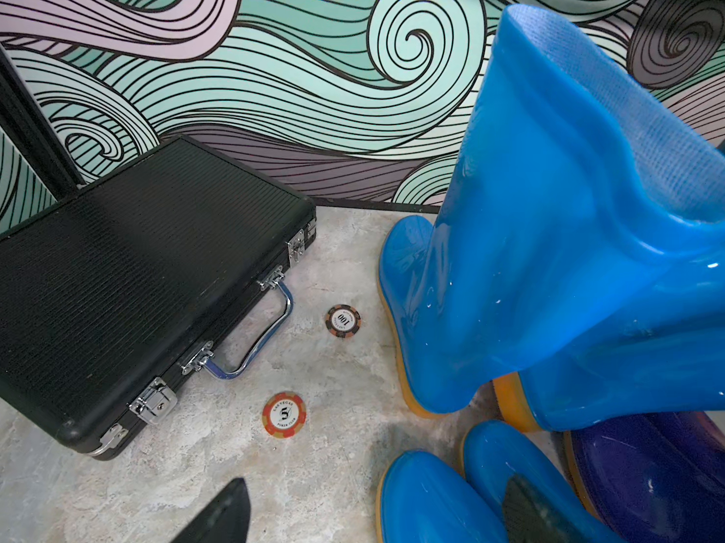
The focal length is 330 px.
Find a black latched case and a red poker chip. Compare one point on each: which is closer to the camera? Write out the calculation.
Black latched case: pixel (76, 312), depth ≈ 27.0 cm
Red poker chip: pixel (284, 409), depth ≈ 31.2 cm
Depths: 27.0 < 31.2
Closer to the camera: black latched case
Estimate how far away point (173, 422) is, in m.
0.293
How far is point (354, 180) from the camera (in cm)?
49.9
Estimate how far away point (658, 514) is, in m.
0.260
